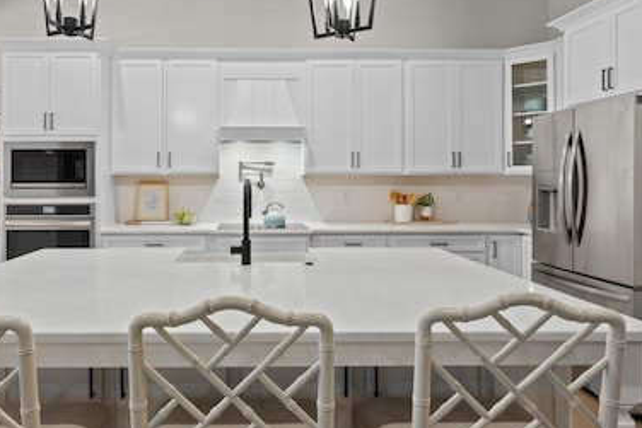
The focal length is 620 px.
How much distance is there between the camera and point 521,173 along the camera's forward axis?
202 inches

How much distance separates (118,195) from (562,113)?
11.2ft

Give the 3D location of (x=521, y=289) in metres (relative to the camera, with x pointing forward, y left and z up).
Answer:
(2.14, -0.65, -0.24)

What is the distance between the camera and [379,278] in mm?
2297

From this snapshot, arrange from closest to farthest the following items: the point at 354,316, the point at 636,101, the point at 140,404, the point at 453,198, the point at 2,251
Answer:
1. the point at 140,404
2. the point at 354,316
3. the point at 636,101
4. the point at 2,251
5. the point at 453,198

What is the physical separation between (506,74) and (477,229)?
4.33 ft

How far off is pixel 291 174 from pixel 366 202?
2.26ft

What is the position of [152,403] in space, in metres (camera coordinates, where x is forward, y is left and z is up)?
(2.01, 0.55, -0.62)

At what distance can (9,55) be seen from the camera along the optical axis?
442 cm

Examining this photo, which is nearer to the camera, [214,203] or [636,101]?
[636,101]

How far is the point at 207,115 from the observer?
4866 mm

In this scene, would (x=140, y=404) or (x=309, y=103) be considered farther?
(x=309, y=103)

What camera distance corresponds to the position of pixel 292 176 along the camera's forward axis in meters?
5.28

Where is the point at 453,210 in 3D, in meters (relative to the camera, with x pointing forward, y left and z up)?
(5.48, -1.12, 0.04)

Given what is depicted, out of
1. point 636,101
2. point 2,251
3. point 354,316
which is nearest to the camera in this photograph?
point 354,316

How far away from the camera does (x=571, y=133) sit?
12.2 ft

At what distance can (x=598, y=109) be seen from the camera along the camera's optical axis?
347 cm

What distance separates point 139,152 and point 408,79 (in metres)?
2.27

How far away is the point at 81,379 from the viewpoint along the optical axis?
1.97 meters

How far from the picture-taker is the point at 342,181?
5345 millimetres

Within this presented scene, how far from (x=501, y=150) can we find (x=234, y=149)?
2.19 metres

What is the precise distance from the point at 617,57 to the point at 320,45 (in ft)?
7.51
